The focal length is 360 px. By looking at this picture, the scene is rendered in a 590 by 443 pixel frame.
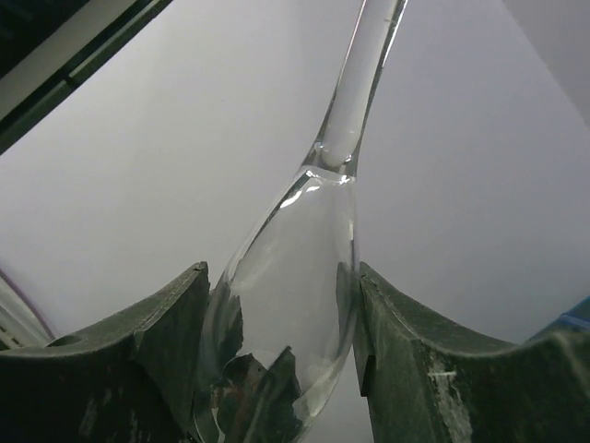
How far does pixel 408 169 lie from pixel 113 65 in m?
0.534

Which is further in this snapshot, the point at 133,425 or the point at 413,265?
the point at 413,265

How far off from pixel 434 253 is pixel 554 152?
0.297 m

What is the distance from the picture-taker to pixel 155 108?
591 millimetres

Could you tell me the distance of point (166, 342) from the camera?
9.8cm

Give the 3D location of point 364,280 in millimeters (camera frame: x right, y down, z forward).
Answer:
(24, 20, 128)

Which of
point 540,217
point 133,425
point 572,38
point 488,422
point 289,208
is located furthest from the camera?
point 540,217

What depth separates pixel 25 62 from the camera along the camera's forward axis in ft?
5.483

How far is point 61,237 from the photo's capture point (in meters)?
0.616

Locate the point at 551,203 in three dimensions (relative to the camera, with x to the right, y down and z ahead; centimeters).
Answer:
(49.7, -4.0, 70.0)

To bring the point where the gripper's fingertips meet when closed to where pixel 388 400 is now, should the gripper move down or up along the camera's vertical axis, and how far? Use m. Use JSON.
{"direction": "down", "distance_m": 0.029}

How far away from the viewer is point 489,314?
73.2cm

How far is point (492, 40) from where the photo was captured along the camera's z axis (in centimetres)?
64.1

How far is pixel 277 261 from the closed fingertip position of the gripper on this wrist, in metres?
0.028

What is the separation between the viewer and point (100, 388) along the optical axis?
66mm

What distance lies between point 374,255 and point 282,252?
59.6 centimetres

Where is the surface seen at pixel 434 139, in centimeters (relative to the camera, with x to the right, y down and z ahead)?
(25.3, -15.6, 66.5)

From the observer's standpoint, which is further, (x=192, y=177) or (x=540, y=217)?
(x=540, y=217)

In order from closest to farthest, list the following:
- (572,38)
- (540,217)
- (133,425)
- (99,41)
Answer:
(133,425), (572,38), (540,217), (99,41)

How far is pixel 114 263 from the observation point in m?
0.630

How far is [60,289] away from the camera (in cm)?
63.1

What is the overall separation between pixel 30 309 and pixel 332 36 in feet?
2.265

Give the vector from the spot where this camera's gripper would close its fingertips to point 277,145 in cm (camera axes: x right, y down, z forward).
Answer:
(-3.0, -15.3, 46.5)

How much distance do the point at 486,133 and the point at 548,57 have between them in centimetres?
16.3

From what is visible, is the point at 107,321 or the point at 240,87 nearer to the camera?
the point at 107,321

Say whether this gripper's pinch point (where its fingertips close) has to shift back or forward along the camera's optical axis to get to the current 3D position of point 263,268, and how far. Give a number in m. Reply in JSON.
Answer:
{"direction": "back", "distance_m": 0.027}
